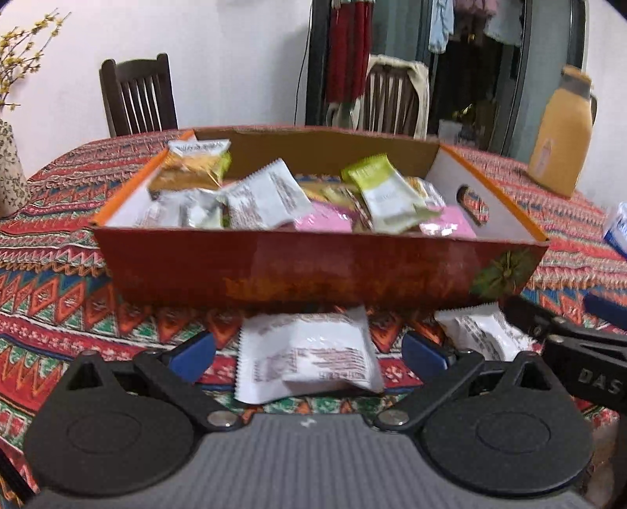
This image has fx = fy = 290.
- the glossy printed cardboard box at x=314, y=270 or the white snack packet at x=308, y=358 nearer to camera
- the white snack packet
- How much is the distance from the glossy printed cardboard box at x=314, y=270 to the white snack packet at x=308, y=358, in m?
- 0.053 m
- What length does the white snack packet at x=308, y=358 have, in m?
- 0.081 m
